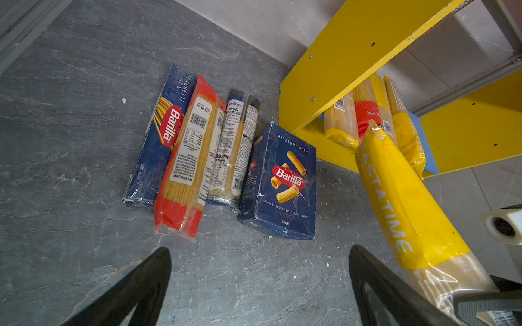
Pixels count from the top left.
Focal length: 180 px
Side of the bag seen at (x=395, y=203) with respect to the end effector: left or right?
Answer:
right
